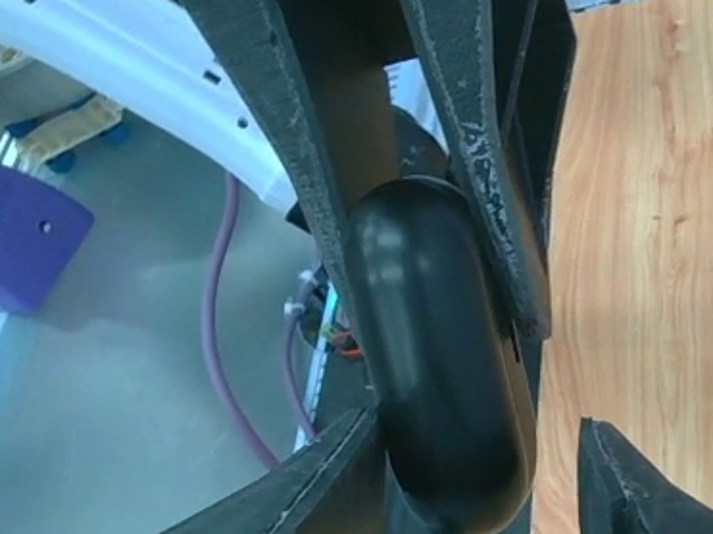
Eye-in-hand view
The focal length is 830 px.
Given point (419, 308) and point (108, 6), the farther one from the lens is point (108, 6).
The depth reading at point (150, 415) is 639mm.
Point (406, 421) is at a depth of 144mm.
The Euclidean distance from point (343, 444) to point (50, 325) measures 681mm.
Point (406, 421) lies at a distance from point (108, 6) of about 354mm.
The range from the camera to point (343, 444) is 126mm.
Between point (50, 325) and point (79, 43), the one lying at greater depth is point (50, 325).
